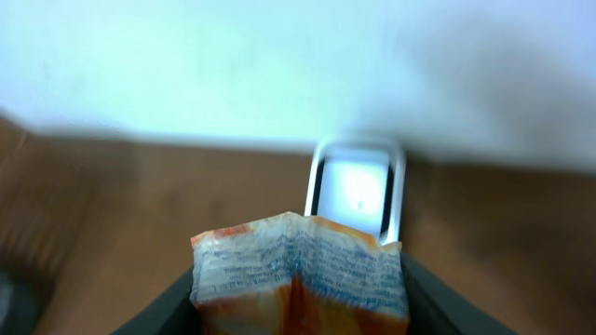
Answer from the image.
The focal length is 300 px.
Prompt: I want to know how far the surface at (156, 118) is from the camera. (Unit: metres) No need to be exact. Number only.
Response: 0.49

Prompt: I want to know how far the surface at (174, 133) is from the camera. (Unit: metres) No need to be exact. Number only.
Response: 0.50

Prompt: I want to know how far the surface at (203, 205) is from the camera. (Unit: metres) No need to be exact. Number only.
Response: 0.41

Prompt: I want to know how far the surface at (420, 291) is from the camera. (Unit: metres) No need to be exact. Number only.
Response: 0.07

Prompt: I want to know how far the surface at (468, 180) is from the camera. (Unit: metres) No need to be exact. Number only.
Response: 0.32

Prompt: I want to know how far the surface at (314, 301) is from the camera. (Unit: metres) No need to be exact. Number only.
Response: 0.07

